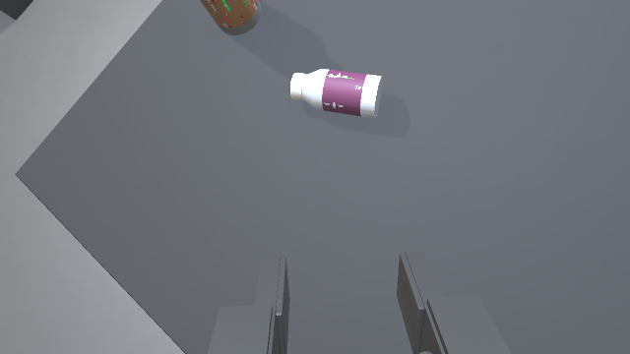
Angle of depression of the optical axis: 73°
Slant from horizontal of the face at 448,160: 0°
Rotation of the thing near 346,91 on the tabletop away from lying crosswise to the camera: 13°
